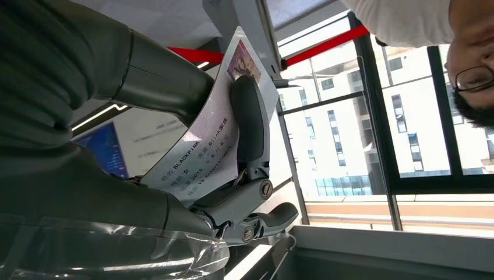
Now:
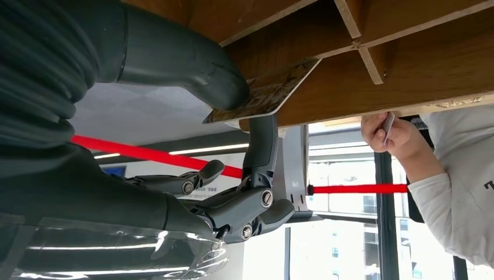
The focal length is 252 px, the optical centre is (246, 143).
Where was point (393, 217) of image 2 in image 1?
[379, 82]
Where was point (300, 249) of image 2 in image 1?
[301, 142]
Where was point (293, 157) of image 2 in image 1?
[254, 29]
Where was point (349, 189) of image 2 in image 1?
[322, 48]
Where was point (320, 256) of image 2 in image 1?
[319, 142]
